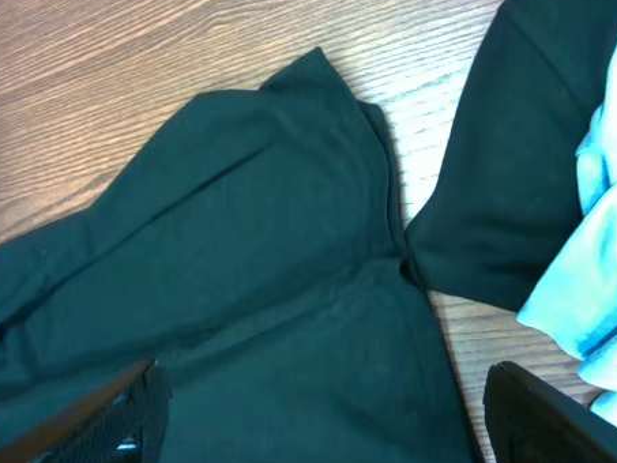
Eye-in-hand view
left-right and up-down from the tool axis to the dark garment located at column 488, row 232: Right: 9.5 cm; down: 4.2 cm
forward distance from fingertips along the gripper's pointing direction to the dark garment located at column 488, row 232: 16.4 cm
